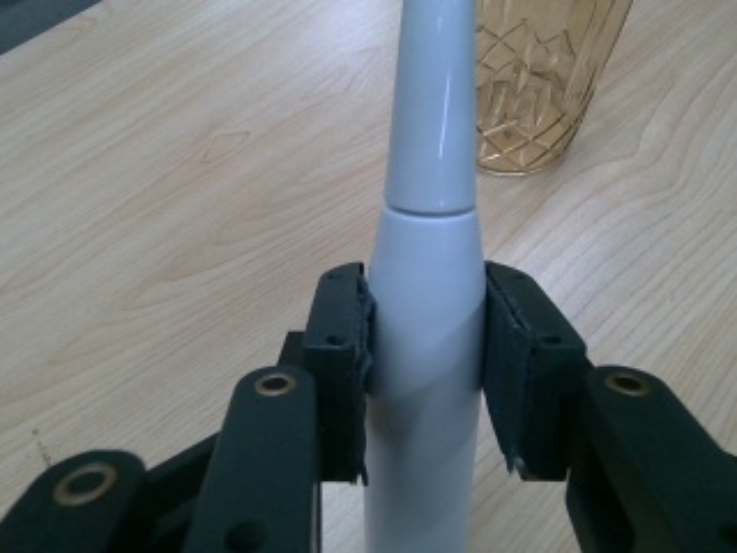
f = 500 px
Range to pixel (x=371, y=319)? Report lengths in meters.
0.091 m
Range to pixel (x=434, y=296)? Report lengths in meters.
0.083 m
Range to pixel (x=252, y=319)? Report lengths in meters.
0.234 m
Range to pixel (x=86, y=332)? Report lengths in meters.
0.239 m
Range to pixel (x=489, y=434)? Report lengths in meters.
0.201 m
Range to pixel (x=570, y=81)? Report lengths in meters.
0.207 m
